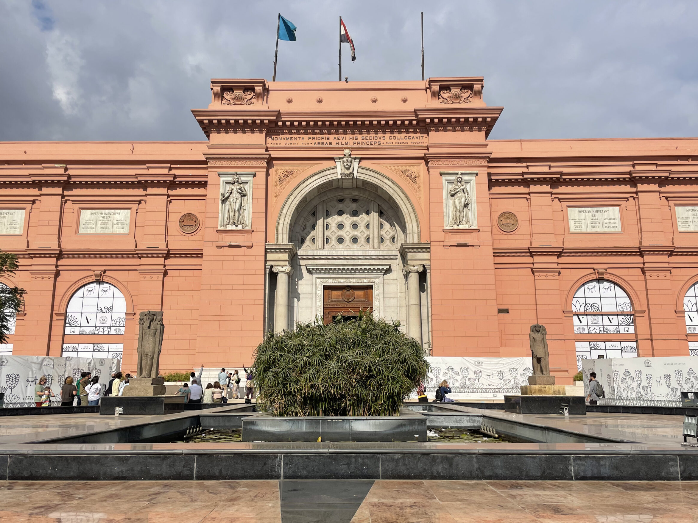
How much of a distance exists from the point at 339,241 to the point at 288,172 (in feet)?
12.7

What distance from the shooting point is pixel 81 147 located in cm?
2536

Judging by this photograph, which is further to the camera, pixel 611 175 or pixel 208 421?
pixel 611 175

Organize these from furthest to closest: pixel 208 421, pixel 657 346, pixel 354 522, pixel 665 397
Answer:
pixel 657 346
pixel 665 397
pixel 208 421
pixel 354 522

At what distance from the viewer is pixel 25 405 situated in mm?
15366

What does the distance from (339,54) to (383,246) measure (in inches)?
422

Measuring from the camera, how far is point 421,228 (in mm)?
22383

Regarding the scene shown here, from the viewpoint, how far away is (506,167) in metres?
24.3

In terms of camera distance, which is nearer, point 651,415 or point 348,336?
point 348,336

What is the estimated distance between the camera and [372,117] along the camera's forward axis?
2259 centimetres

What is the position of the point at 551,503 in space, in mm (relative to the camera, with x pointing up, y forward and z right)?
(-2033, 4421, 1702)

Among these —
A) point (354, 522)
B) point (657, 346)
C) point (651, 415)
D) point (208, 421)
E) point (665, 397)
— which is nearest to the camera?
point (354, 522)

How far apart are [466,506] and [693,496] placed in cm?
211

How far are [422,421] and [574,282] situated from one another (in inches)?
720

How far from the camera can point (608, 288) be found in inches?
921

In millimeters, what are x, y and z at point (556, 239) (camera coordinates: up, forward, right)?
(973, 23646, 9234)

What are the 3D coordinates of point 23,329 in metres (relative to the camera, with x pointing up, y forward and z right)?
(-2.90, 22.59, -13.90)

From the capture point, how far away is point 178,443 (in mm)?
6794

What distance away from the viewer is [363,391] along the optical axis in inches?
323

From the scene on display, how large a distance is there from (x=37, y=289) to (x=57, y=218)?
3.26 m

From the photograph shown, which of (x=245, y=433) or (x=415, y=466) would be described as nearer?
(x=415, y=466)

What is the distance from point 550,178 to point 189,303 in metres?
17.1

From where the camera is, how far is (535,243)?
77.0 ft
